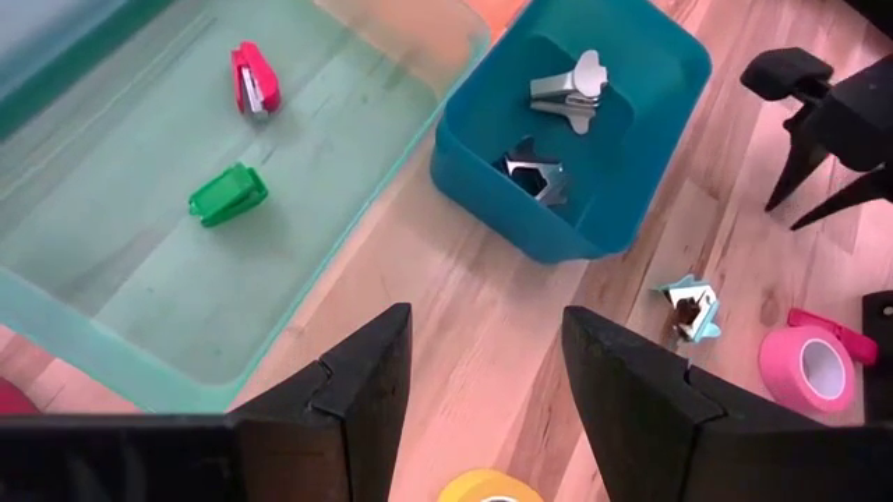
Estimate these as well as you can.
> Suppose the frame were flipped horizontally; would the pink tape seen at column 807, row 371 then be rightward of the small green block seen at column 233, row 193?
no
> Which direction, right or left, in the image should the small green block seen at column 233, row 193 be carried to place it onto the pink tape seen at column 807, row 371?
right
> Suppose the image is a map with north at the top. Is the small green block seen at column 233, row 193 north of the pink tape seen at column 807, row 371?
yes
